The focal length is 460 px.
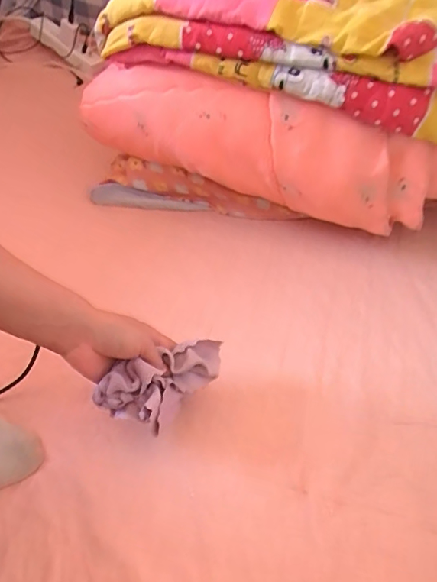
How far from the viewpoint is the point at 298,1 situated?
1.683 feet

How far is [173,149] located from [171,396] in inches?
13.92

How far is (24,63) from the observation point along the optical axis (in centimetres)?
109.9

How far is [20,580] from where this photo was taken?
0.425m

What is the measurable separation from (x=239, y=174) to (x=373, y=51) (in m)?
0.220

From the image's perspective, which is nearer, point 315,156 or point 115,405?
point 115,405

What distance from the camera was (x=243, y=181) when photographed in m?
0.650

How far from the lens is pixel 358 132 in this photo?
561 mm

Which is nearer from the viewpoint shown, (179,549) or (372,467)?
(179,549)

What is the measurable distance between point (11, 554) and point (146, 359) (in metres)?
0.224

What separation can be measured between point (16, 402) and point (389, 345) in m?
0.468

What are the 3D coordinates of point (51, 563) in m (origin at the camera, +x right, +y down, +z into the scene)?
(-0.159, 0.259, 0.434)

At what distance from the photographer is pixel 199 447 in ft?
1.646

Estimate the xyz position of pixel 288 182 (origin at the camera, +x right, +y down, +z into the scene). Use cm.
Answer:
(9.5, -14.8, 62.2)

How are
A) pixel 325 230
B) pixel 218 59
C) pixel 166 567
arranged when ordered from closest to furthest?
1. pixel 166 567
2. pixel 218 59
3. pixel 325 230

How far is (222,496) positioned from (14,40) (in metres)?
1.163

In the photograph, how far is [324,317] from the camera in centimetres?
61.3

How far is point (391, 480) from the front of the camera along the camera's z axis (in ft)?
1.569

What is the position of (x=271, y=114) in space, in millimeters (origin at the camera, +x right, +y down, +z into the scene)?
(67, -224, 578)

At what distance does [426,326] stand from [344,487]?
251mm

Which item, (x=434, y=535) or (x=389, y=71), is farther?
(x=389, y=71)

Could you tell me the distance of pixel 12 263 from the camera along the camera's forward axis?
0.403m

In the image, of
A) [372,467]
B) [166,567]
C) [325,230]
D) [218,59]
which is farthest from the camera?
[325,230]
